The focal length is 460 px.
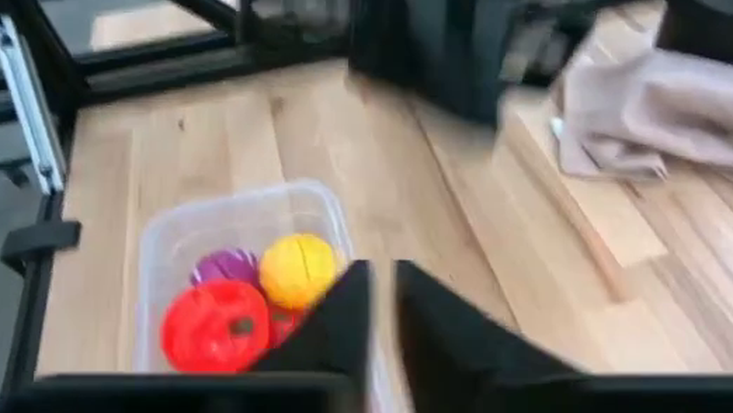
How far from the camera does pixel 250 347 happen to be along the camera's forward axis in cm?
23.9

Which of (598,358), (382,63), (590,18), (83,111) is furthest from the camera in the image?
(83,111)

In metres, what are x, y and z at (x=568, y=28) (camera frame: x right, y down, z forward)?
(0.111, -0.098, 0.254)

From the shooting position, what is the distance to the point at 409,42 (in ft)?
0.673

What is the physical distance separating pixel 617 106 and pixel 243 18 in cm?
32.5

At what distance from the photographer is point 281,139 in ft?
1.429

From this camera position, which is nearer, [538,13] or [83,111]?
[538,13]

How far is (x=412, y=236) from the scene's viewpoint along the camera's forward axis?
368 millimetres

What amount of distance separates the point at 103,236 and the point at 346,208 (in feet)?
0.673

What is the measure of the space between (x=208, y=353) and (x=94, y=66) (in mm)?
409

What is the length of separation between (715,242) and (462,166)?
200 millimetres

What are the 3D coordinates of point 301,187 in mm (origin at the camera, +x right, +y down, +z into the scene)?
(-42, -12, 291)

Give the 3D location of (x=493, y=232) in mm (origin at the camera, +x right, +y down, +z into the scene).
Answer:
(101, 21, 369)

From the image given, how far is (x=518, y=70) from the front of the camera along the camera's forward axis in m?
0.270

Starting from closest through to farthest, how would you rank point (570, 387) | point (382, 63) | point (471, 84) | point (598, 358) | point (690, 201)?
1. point (570, 387)
2. point (471, 84)
3. point (382, 63)
4. point (598, 358)
5. point (690, 201)

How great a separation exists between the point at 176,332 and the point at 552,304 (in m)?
0.252

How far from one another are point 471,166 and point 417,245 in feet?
0.319

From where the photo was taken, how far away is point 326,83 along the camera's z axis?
483 millimetres

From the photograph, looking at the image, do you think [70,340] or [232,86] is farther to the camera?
[232,86]

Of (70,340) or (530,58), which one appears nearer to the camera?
(530,58)

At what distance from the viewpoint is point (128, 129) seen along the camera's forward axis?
0.447 m

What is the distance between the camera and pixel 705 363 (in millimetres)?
307

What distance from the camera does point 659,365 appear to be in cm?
30.7
